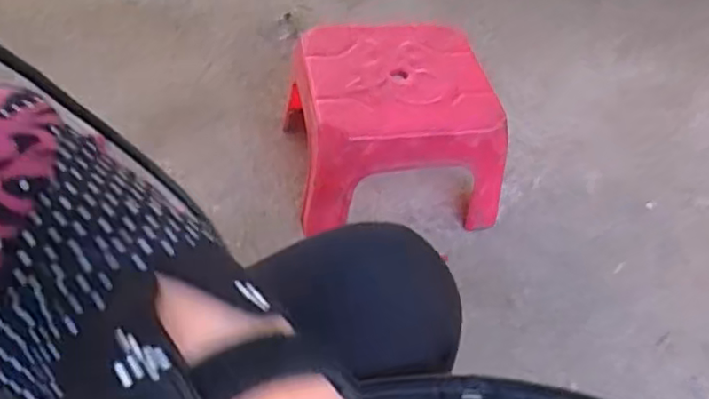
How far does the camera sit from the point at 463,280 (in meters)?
0.94

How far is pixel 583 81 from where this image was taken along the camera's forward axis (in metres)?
1.31

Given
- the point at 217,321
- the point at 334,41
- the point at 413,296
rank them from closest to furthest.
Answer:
the point at 217,321
the point at 413,296
the point at 334,41

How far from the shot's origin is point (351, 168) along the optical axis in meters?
0.89

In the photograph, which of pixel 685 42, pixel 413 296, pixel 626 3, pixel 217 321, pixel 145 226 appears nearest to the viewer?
pixel 217 321

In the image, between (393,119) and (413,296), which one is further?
(393,119)

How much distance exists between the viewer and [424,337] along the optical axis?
36.0 centimetres

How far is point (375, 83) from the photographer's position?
922 mm

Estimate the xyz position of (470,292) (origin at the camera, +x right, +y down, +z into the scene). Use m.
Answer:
(0.169, 0.135, 0.925)

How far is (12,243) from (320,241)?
0.17 metres

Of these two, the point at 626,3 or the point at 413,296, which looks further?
the point at 626,3

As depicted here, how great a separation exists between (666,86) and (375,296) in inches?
45.73

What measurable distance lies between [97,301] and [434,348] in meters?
0.21

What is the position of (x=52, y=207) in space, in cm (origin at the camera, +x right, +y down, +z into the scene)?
(-10.1, 0.3, 21.7)

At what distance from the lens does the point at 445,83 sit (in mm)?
939

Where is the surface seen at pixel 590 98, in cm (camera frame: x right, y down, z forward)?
(46.7, -20.0, 125.7)

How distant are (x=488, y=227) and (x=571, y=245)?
13.0 centimetres

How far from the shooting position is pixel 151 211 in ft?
0.74

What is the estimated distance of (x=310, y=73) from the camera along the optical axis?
94.6 cm

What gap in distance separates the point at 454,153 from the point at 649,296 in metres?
0.37

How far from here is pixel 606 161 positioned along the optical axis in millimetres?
1119

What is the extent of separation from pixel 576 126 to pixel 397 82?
0.43 m

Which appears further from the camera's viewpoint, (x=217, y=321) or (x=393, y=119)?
(x=393, y=119)
